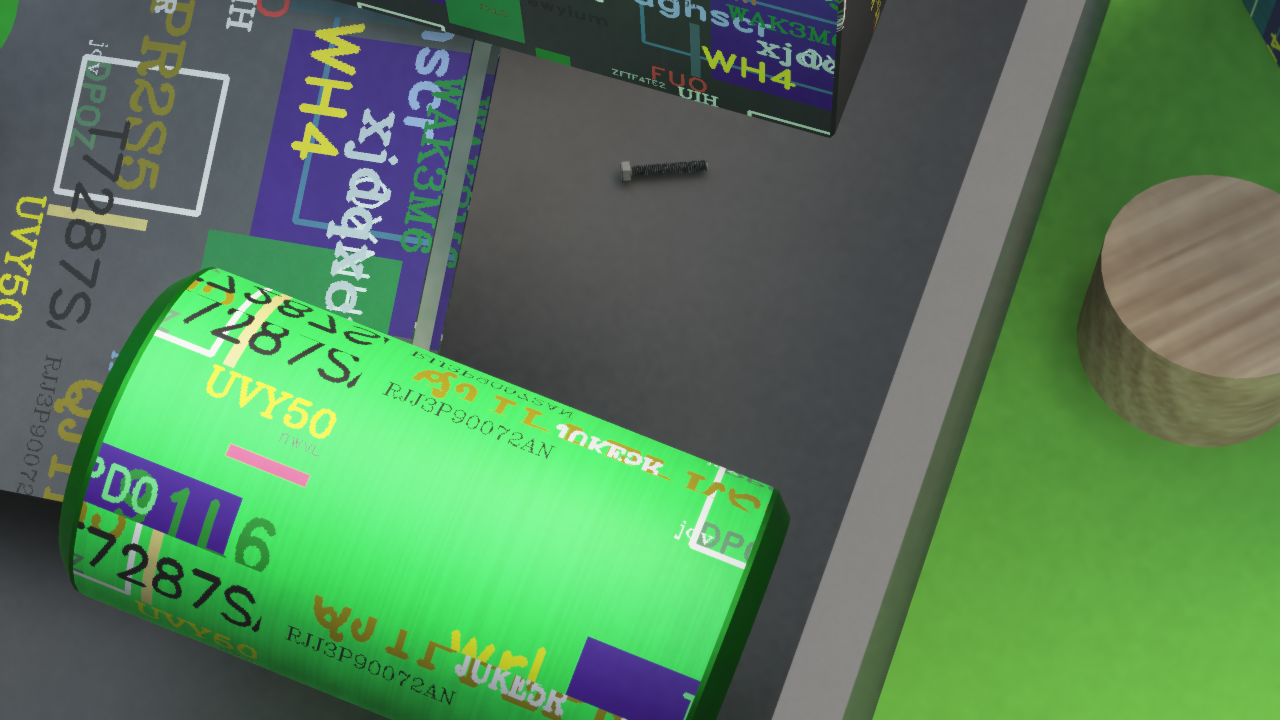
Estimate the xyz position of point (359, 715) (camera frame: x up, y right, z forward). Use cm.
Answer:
(-7.7, -6.0, 50.0)

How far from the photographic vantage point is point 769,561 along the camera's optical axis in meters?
0.410

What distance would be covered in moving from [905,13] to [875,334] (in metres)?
0.099

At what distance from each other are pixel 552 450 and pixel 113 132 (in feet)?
0.459

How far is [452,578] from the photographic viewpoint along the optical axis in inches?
15.78

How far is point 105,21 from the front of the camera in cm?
49.5

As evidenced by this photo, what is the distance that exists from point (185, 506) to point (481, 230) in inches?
6.94

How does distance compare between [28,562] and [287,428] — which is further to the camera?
[28,562]

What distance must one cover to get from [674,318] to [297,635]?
0.557ft

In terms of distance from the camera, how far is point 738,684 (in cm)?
50.6

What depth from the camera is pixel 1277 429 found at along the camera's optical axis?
21.43 inches

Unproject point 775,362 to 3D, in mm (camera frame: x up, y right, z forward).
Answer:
(-1, 32, 548)

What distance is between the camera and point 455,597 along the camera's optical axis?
1.316 feet

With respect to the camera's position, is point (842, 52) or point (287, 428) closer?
point (287, 428)

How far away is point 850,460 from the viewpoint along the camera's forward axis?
53.5 centimetres

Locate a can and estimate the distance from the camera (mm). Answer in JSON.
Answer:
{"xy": [406, 522], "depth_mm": 402}

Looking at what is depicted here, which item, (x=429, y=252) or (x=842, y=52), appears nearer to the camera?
(x=842, y=52)

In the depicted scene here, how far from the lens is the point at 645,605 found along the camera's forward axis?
1.312 ft
